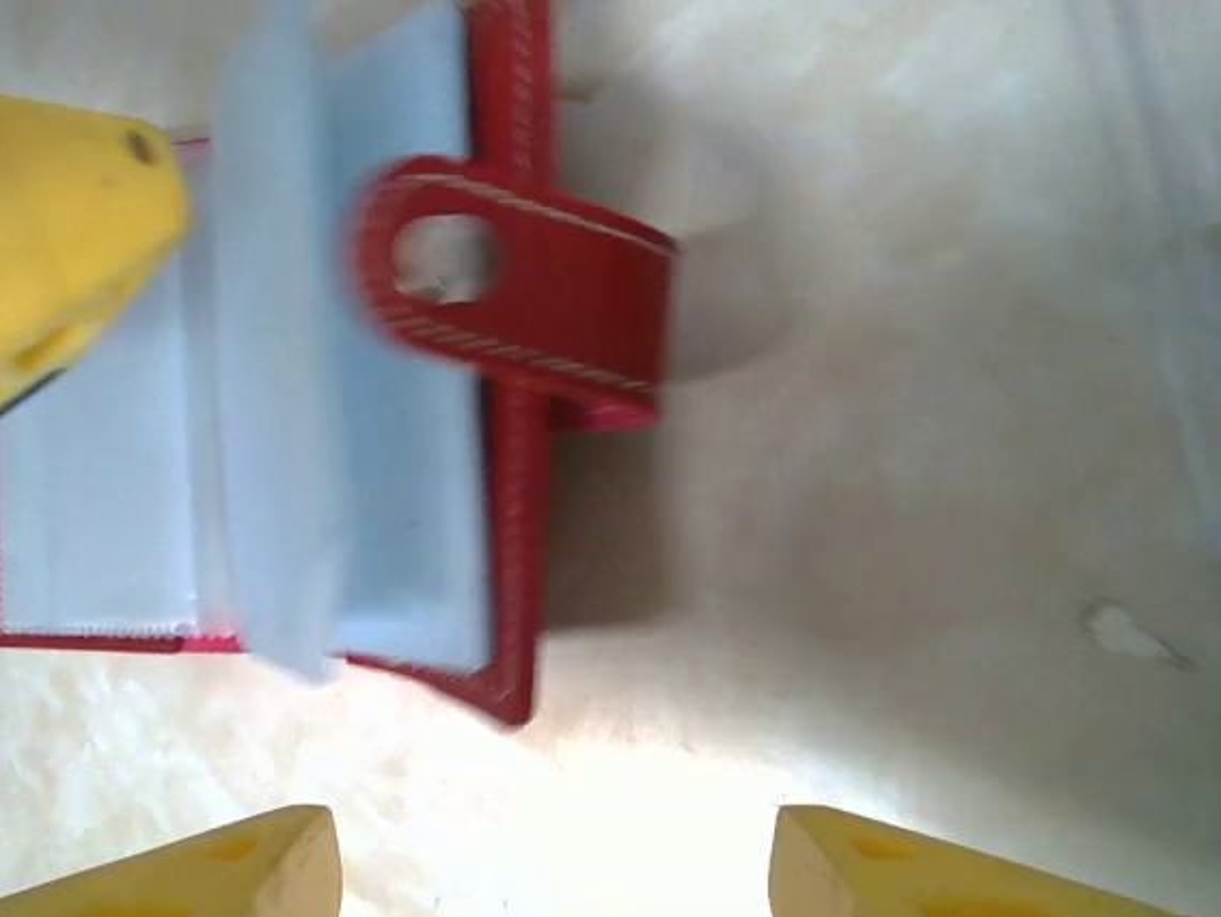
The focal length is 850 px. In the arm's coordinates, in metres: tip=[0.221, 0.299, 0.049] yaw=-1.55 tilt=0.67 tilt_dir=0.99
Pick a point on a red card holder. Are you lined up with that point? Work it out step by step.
Red card holder: pixel (561, 335)
Going straight down, the gripper lands at: (709, 736)
Gap right in the picture ≈ -0.007 m
Gap up in the picture ≈ 0.057 m
Picture right, in the arm's axes = (cos(yaw), sin(yaw)) = (cos(-1.55), sin(-1.55)) = (0.021, -1.000)
Picture up, in the arm's axes = (-sin(yaw), cos(yaw)) = (1.000, 0.021)
Move = gap right × picture right + gap up × picture up = -0.007 × (0.021, -1.000) + 0.057 × (1.000, 0.021) = (0.057, 0.008) m
New position = tip + move = (0.221, 0.299) + (0.057, 0.008) = (0.278, 0.307) m
Distance to move = √(0.057² + 0.008²) = 0.058 m
Lined up (within 0.02 m)? 0.058 ≥ 0.02, so no
